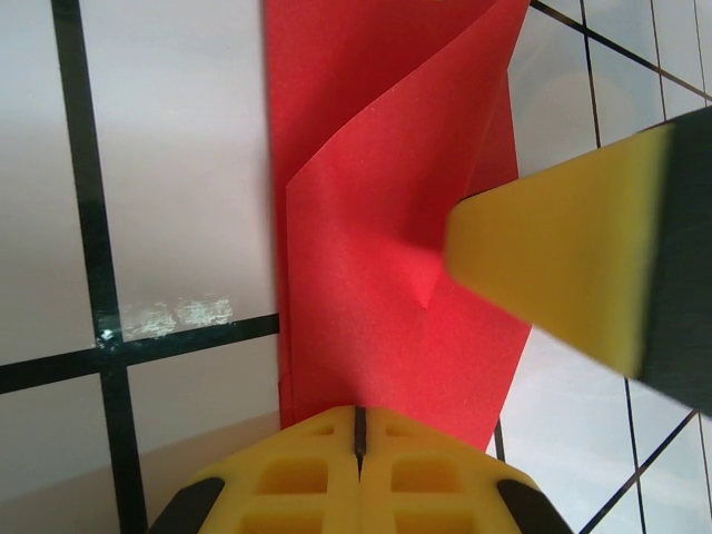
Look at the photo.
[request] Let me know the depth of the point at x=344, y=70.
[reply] The point at x=344, y=70 appears at a camera distance of 0.103m.
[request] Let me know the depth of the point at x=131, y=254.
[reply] The point at x=131, y=254 appears at a camera distance of 0.073m.
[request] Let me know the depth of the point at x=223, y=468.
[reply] The point at x=223, y=468 appears at a camera distance of 0.067m.
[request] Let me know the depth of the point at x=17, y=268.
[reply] The point at x=17, y=268 appears at a camera distance of 0.064m.
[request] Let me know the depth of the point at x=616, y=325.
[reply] The point at x=616, y=325 appears at a camera distance of 0.062m.
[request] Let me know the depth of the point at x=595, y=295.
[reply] The point at x=595, y=295 appears at a camera distance of 0.065m.
